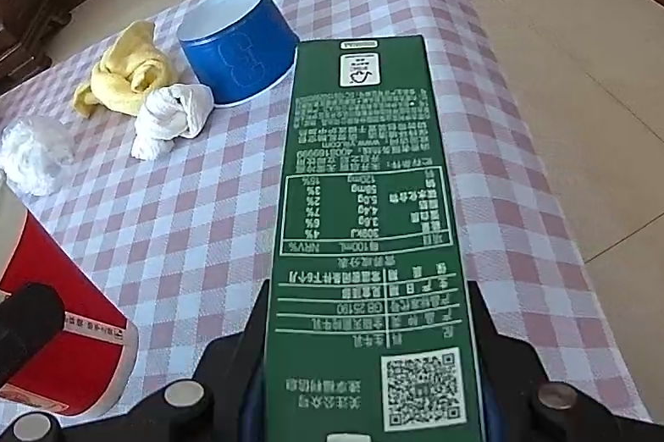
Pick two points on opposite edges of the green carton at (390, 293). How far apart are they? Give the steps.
Real size: about 3.7 cm
Endpoints: (270, 293), (466, 293)
Apparent size = 466 - 270 = 196 px
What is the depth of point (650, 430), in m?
0.066
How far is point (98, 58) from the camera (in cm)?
52.0
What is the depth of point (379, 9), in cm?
36.2
